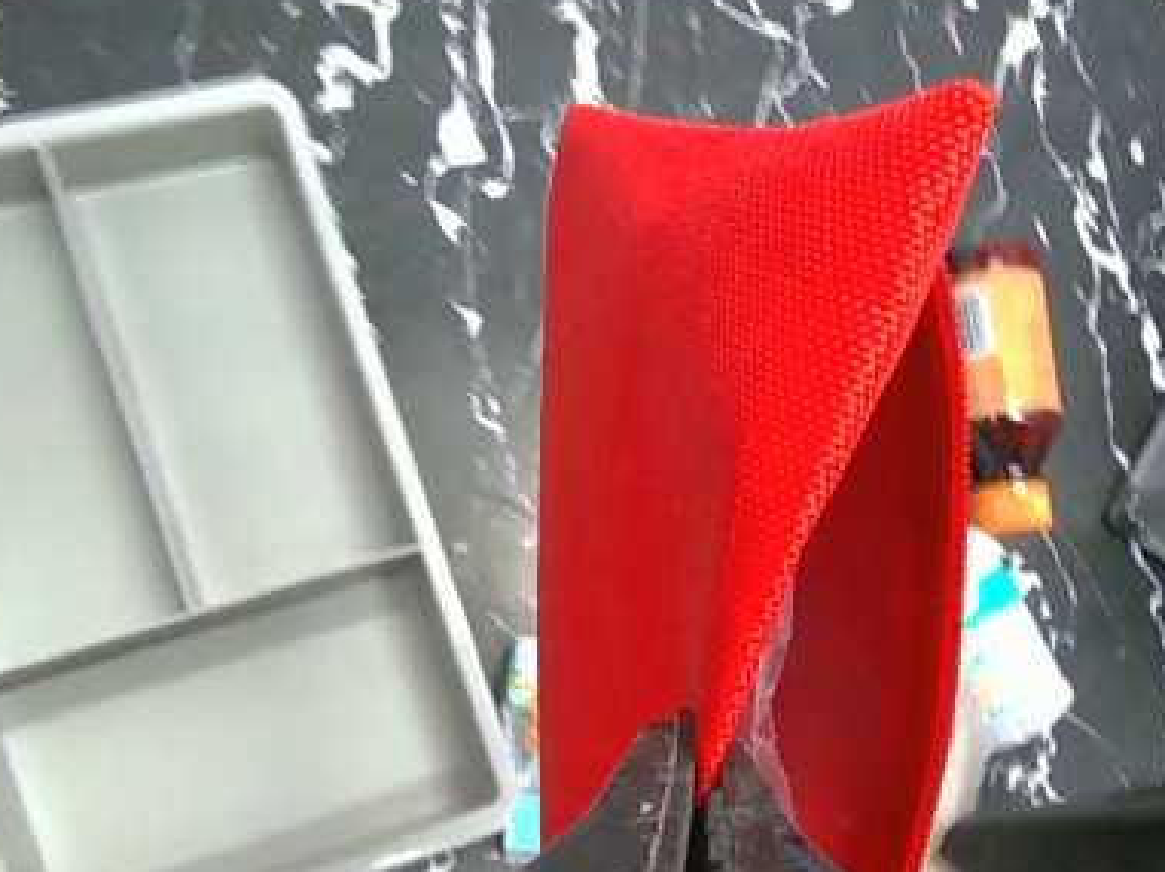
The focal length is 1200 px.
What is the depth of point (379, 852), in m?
0.344
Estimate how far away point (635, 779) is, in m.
0.121
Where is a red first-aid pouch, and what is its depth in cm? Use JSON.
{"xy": [751, 440], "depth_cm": 12.3}
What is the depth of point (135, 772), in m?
0.358
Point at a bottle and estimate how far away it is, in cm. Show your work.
Position in the image: (995, 278)
Opposite edges: (997, 246), (1025, 532)
Size in pixels = √((1025 - 997)² + (532 - 246)²) = 287 px
Actual size ≈ 9.8 cm
Depth = focal length × actual size / size in pixels = 1200 × 9.8 / 287 = 41.0 cm
